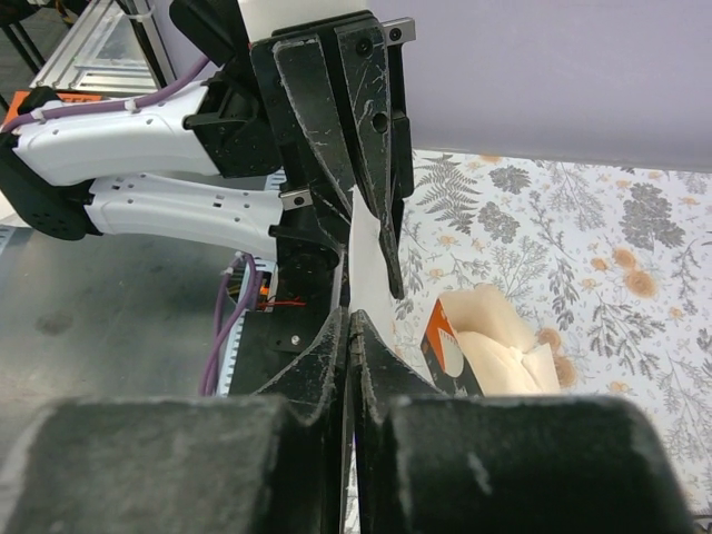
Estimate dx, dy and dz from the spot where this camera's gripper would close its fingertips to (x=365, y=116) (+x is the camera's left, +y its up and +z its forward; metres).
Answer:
(-0.007, 0.087, 0.050)

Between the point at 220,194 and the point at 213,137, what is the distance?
0.123 metres

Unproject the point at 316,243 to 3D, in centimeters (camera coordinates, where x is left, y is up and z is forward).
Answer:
(3.7, 2.5, 42.9)

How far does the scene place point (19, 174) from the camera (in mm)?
376

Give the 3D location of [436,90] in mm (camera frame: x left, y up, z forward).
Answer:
(-127, 273, 667)

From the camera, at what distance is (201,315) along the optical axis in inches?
21.21

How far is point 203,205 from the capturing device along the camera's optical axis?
0.431m

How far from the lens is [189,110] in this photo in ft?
1.073

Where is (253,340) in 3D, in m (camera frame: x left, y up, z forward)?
(0.120, -0.086, 0.519)

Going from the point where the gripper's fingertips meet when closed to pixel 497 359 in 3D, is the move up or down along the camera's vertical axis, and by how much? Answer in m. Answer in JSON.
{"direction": "down", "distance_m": 0.070}

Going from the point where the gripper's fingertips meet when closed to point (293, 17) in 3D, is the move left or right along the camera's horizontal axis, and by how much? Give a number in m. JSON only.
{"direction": "left", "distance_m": 0.026}

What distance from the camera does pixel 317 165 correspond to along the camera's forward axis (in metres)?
0.226

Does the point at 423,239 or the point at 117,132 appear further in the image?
the point at 423,239

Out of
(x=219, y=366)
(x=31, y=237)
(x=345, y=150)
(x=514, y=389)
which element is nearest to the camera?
(x=345, y=150)

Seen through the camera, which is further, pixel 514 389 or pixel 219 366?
pixel 219 366

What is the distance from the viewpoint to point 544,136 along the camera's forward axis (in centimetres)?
71.1

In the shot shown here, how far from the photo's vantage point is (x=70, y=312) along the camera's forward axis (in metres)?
0.540

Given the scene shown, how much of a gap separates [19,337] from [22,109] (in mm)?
287

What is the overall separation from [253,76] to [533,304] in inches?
17.04

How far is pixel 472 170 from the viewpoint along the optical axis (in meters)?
0.673

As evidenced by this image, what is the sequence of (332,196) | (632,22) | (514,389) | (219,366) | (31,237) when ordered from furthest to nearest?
(31,237), (632,22), (219,366), (514,389), (332,196)

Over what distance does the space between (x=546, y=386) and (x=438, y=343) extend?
0.112 meters

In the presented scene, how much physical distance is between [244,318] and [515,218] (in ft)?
1.316

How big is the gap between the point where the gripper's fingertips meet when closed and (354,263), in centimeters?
3.3

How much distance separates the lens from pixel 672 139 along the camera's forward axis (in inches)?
27.75

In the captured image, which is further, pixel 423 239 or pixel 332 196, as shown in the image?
pixel 423 239

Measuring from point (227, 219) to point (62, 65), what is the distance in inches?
25.78
